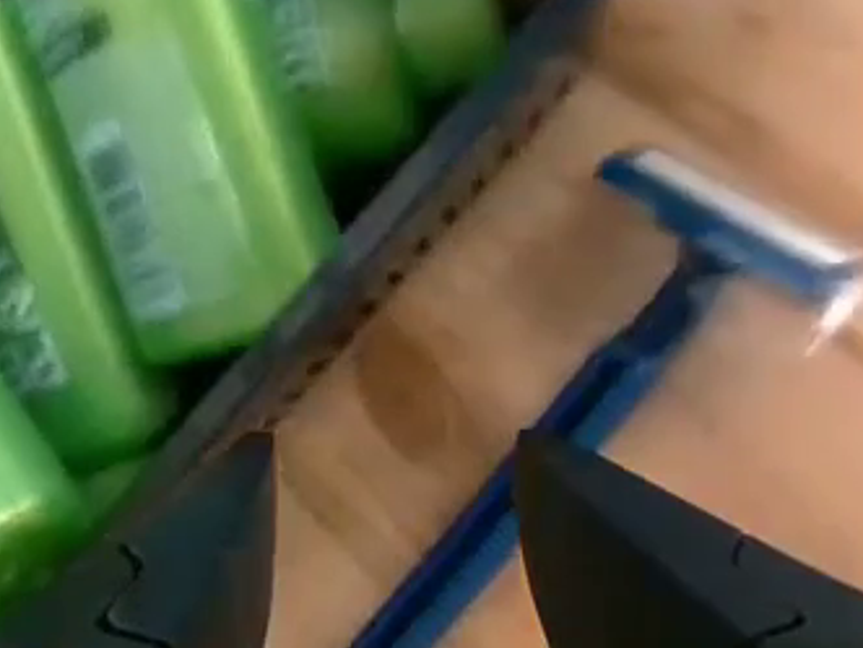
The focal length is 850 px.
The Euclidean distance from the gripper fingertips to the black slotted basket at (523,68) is 5.0 centimetres.
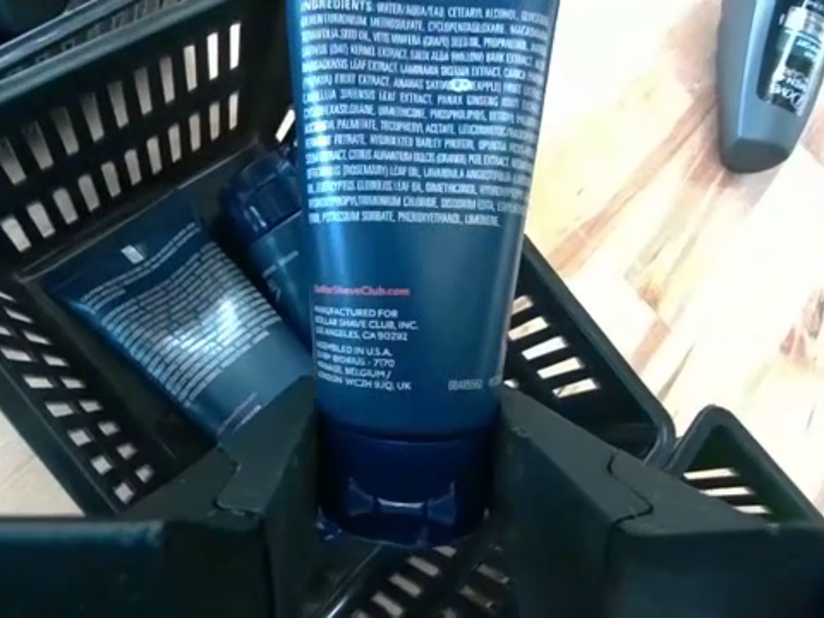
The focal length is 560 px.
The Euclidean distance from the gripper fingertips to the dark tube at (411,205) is 4.8 centimetres.
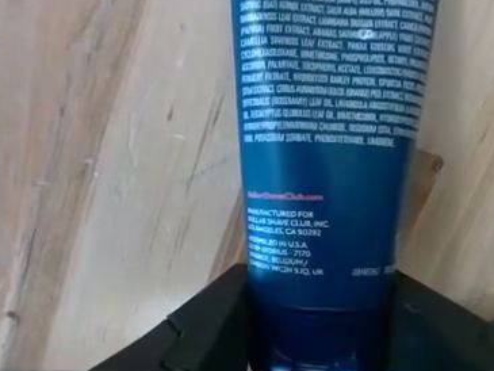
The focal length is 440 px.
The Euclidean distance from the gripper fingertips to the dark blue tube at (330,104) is 5.0 centimetres.
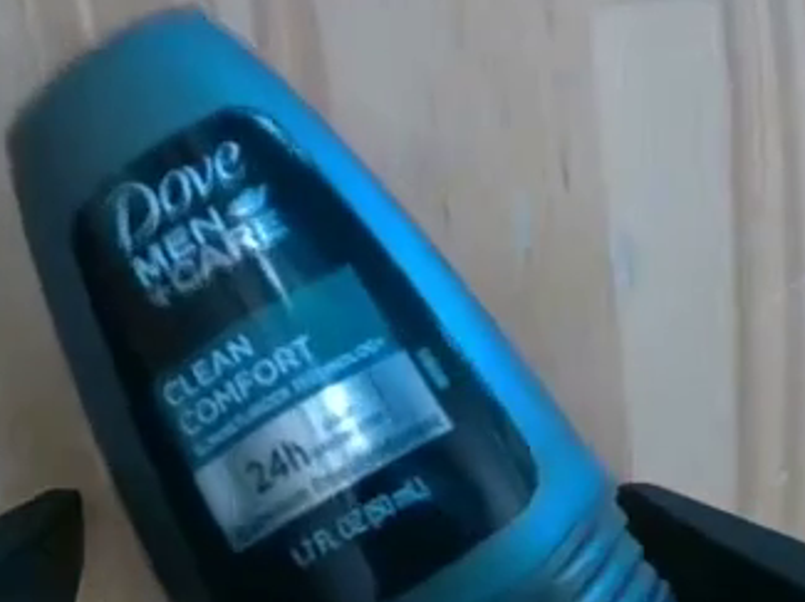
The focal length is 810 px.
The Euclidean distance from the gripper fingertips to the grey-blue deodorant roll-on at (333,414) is 4.4 centimetres.
